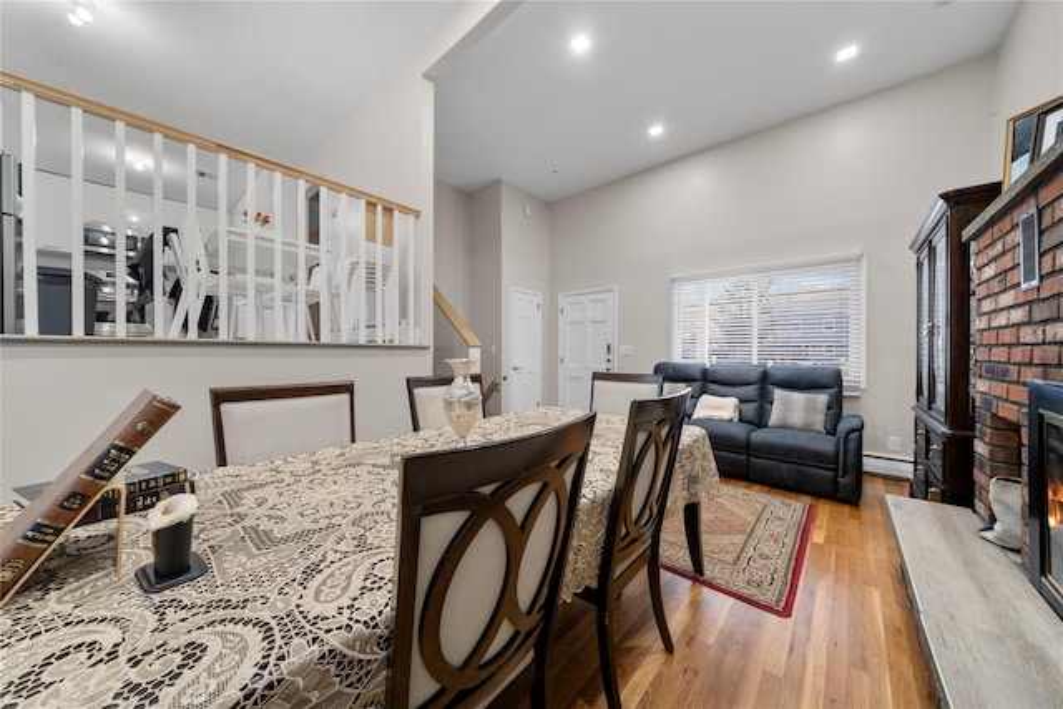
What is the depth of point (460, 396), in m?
1.31
